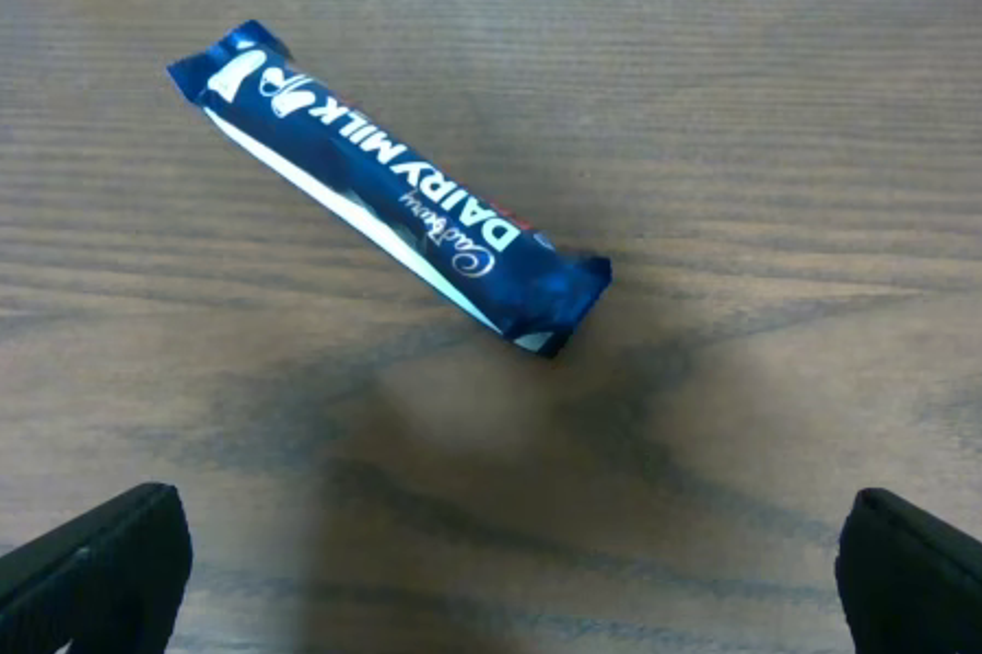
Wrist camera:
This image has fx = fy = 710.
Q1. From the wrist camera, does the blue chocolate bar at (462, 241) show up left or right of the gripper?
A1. left

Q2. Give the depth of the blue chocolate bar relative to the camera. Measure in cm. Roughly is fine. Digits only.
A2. 19

